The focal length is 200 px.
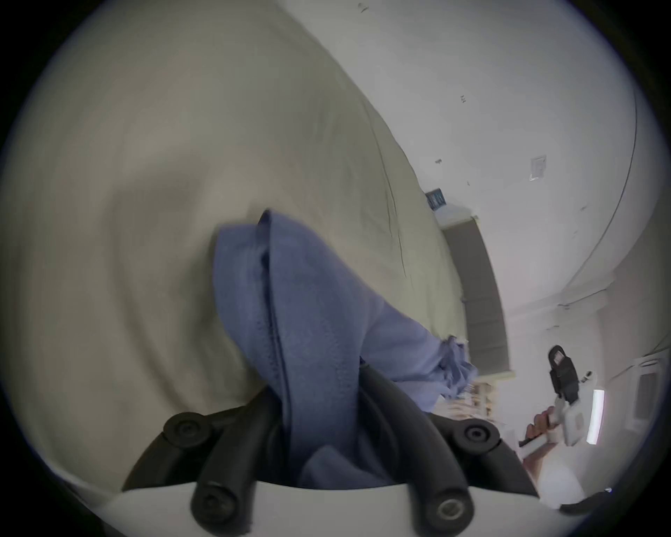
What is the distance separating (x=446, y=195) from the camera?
123.8cm

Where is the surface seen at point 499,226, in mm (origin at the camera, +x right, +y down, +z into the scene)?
(1524, -401, 1405)

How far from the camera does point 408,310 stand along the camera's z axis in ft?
0.92

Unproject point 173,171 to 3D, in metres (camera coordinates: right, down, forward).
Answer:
(-0.074, -0.045, 0.063)

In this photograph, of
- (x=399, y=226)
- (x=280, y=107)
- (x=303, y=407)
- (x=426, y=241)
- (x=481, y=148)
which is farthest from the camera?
(x=481, y=148)

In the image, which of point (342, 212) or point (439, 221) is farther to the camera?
point (439, 221)

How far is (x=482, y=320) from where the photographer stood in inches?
39.44

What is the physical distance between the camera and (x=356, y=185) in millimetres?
226

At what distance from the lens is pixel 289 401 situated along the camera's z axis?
0.214ft

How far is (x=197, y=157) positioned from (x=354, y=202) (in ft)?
0.53

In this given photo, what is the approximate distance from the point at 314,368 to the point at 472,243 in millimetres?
1577

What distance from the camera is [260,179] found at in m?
0.11

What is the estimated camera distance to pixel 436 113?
741mm

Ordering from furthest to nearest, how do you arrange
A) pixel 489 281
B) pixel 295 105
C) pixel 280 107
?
pixel 489 281
pixel 295 105
pixel 280 107

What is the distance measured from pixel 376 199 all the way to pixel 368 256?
11.7cm

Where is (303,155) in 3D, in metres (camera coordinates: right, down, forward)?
(-0.027, -0.098, 0.150)

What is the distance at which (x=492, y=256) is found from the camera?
5.940 ft

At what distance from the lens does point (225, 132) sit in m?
0.09

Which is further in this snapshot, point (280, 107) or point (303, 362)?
point (280, 107)

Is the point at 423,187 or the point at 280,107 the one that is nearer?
the point at 280,107

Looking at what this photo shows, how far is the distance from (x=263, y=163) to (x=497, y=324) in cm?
138.8

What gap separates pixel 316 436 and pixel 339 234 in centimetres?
14.8

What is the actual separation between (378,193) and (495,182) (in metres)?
1.41
